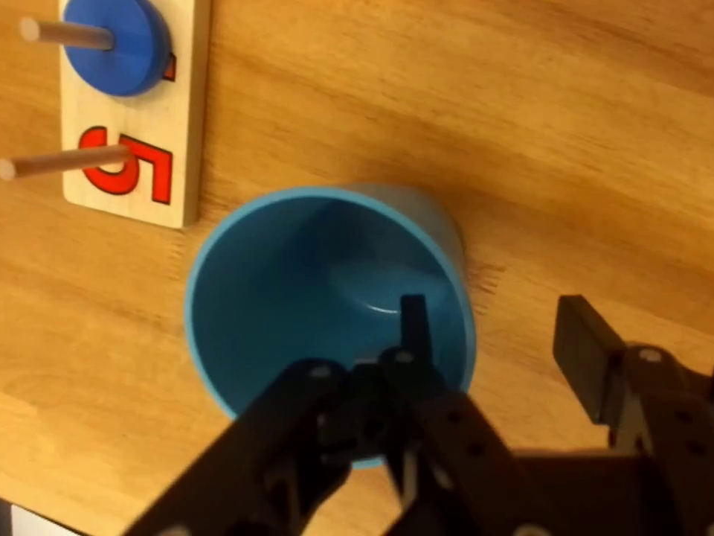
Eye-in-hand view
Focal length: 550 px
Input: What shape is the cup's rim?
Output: The cup's rim is round.
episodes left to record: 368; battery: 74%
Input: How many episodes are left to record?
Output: 368 episodes
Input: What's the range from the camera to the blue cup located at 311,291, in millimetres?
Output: 211 millimetres
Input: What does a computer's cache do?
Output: A cache keeps frequently used data close at hand so it can be accessed faster.
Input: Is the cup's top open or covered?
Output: Open
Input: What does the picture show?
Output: A black robotic gripper is over a blue cup on a wooden surface, next to a wooden board with pegs and a red number.
